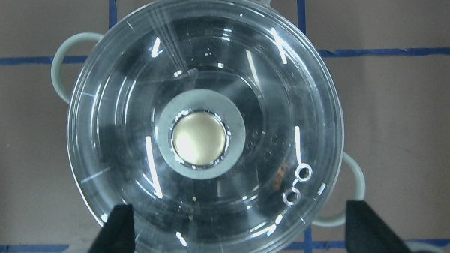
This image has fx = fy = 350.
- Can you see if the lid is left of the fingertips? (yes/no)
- yes
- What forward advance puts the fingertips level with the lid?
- ~88 millimetres
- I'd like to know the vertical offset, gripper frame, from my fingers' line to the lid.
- 23 millimetres up
